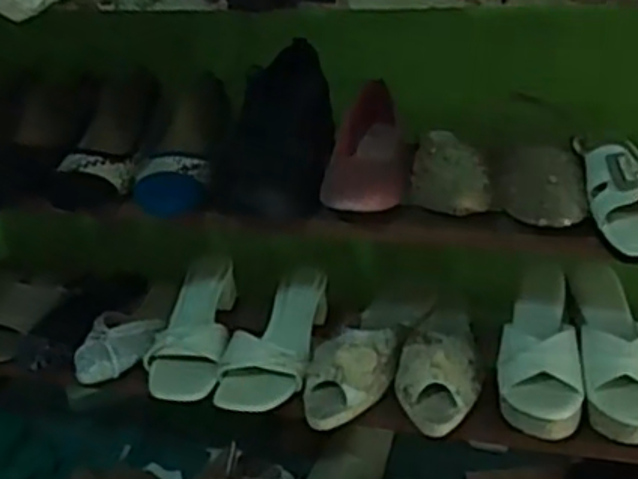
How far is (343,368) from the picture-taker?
2.980ft

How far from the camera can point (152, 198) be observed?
852mm

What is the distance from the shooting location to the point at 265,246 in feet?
4.03

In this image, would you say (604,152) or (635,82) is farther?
(635,82)

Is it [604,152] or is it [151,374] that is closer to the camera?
[604,152]

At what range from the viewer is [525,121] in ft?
3.20

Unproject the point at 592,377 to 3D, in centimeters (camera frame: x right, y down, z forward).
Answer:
(27.2, 13.7, 88.1)

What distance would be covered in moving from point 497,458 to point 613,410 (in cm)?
38.5

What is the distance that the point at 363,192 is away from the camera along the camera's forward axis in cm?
80.5

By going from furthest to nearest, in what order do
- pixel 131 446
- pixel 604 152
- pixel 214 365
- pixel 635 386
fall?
pixel 131 446 → pixel 214 365 → pixel 635 386 → pixel 604 152

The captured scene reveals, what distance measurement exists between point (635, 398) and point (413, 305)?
0.28 m

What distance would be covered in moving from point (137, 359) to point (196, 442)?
30.9cm

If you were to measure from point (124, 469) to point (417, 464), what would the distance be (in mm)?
394

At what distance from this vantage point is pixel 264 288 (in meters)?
1.17

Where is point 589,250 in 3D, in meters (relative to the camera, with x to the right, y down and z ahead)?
(0.235, 0.010, 0.769)

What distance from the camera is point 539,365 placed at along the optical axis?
0.88 meters

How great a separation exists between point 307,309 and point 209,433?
13.56 inches

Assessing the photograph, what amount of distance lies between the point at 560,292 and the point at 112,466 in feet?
2.08

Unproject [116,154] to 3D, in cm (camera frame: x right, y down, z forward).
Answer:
(-20.6, -8.7, 88.5)

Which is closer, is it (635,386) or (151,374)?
(635,386)

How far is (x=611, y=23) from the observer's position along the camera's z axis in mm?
1018

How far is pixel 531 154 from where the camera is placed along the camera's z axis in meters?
0.77

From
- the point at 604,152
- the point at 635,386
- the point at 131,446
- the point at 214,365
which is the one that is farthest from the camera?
the point at 131,446
